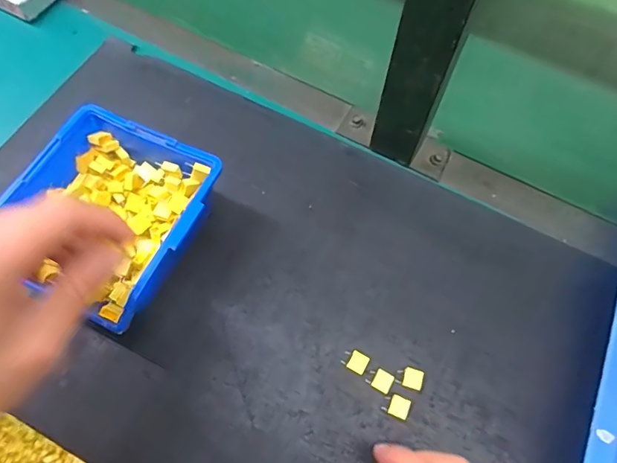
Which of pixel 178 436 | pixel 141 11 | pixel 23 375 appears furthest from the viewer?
pixel 141 11

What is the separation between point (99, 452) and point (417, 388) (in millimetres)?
220

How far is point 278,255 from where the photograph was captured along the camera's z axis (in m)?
0.381

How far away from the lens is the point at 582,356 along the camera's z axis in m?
0.343

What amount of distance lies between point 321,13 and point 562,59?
29.2 centimetres

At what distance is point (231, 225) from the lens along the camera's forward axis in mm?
386

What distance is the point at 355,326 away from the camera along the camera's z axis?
0.355m

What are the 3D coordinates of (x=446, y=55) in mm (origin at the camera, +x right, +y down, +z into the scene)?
(88, -113, 303)

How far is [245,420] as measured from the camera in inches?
12.71

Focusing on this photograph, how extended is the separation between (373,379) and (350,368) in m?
0.018

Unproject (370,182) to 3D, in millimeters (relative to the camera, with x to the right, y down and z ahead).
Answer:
(54, -42, 411)

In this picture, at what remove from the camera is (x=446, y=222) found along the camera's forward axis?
39.4cm

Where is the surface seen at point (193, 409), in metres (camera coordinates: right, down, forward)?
(-0.079, 0.123, 0.325)

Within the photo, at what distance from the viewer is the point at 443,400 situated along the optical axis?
1.100 ft

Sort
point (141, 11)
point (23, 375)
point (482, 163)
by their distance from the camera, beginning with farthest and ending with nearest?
point (141, 11)
point (482, 163)
point (23, 375)

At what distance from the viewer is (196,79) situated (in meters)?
0.458

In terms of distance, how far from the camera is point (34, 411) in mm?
313

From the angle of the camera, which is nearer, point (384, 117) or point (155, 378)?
point (155, 378)

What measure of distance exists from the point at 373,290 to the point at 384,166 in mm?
117

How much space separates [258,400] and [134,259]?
0.132 m

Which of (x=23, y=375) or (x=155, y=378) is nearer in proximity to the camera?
(x=23, y=375)

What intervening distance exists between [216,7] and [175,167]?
321 millimetres
